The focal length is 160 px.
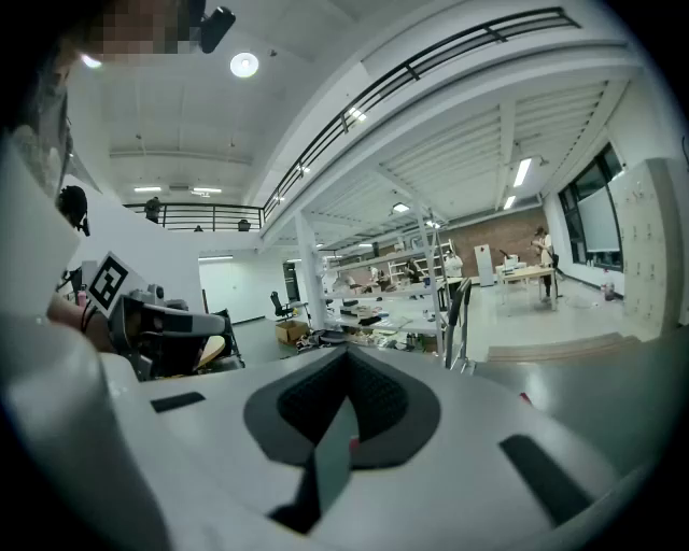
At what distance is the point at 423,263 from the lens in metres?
6.299

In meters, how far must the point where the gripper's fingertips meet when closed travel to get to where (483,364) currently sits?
1.699

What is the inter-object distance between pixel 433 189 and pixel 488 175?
1253mm

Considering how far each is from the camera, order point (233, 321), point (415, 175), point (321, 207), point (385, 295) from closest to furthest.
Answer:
1. point (385, 295)
2. point (415, 175)
3. point (321, 207)
4. point (233, 321)

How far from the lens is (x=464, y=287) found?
2.308 feet

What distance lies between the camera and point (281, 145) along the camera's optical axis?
12.111 feet

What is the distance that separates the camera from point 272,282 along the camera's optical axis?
598.8 cm

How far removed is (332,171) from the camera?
2.136m

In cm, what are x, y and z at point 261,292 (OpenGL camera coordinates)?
(-324.6, -81.1, -563.6)

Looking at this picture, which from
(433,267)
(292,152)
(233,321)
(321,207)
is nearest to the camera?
(433,267)

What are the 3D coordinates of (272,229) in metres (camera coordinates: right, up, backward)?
(-1.973, 1.074, -3.996)

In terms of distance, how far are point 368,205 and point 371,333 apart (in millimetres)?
2806

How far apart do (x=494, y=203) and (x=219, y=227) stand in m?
8.596

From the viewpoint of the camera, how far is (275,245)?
16.755 feet

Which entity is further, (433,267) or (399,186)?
(399,186)

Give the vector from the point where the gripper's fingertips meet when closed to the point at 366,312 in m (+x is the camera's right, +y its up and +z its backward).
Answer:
(0.275, -0.554, -2.182)

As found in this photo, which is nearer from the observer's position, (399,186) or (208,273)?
(399,186)

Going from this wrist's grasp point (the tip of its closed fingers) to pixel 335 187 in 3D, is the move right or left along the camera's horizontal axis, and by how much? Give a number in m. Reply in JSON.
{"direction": "left", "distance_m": 0.186}

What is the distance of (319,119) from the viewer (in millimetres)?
3024

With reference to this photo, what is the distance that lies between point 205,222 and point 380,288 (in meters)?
5.123

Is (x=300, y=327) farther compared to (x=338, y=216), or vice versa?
(x=338, y=216)

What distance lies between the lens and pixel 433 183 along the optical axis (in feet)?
9.490

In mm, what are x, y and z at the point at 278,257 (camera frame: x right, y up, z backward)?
(-2814, 518, -6270)

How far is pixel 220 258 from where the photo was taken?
4.791 meters

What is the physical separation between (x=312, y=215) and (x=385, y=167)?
196.8 cm

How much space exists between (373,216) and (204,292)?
5038mm

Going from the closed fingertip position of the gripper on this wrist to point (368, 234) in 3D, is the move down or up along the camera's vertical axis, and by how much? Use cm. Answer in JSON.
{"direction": "up", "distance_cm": 61.3}
